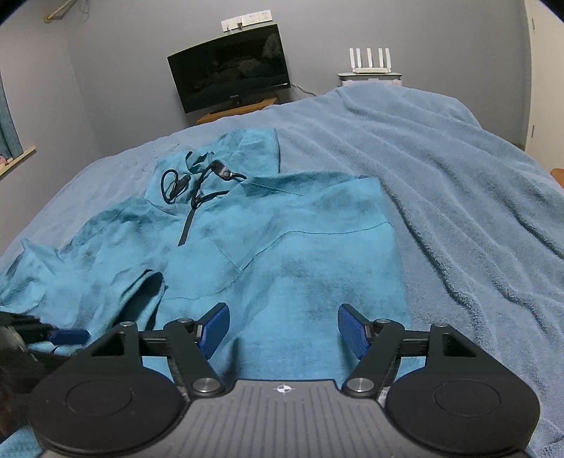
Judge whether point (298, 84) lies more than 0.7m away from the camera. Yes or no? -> Yes.
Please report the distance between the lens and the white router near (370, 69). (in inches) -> 54.3in.
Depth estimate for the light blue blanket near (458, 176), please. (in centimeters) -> 34.0cm.
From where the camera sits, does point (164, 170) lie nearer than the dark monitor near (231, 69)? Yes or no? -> Yes.
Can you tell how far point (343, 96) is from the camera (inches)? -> 30.5in.
